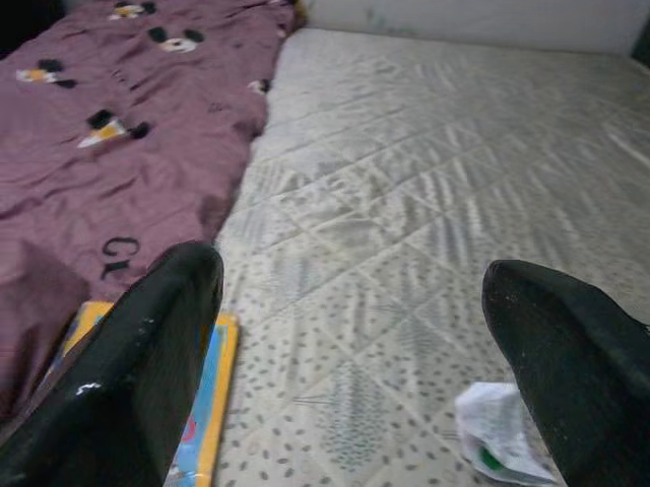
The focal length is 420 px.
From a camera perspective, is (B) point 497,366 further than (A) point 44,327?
Yes

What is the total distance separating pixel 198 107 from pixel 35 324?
538 millimetres

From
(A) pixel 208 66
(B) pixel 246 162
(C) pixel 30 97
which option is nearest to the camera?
(B) pixel 246 162

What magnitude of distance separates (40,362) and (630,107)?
1287 millimetres

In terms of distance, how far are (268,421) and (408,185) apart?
1.469ft

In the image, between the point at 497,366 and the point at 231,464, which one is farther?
the point at 497,366

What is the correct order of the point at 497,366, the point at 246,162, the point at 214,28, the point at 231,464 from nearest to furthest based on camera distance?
the point at 231,464 → the point at 497,366 → the point at 246,162 → the point at 214,28

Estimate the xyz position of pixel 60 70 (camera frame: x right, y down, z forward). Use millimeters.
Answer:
(-575, -374, 888)

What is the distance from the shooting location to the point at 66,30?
1025mm

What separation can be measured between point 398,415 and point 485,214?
37.3 cm

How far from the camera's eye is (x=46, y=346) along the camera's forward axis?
1.282ft

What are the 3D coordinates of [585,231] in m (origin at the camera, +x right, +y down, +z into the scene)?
(0.402, -0.019, 0.643)

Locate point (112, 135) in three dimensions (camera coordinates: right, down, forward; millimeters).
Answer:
(-368, -186, 706)

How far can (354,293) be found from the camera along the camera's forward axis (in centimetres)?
51.4

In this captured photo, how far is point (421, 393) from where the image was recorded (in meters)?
0.423

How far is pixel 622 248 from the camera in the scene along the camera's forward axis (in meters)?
0.621

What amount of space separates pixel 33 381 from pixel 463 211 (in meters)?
0.585

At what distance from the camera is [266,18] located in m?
1.179

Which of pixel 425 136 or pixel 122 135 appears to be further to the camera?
pixel 425 136

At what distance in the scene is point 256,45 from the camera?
1.073 meters

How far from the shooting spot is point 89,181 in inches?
23.87

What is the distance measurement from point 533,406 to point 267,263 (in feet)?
1.567

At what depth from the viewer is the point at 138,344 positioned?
0.062 m
